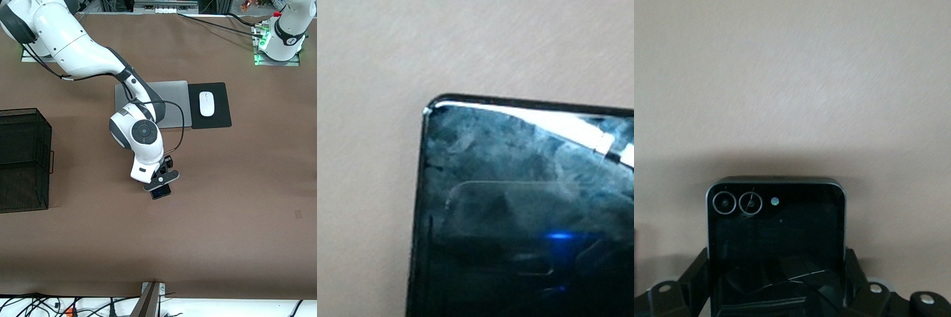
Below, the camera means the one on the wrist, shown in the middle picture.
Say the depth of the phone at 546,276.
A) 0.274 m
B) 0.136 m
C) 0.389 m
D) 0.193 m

B

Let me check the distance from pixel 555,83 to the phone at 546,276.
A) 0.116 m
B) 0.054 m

B

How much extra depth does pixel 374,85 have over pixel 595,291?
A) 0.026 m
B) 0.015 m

A

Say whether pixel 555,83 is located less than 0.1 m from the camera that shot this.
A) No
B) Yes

A

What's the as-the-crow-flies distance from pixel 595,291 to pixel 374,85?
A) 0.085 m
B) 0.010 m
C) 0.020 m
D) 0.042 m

A

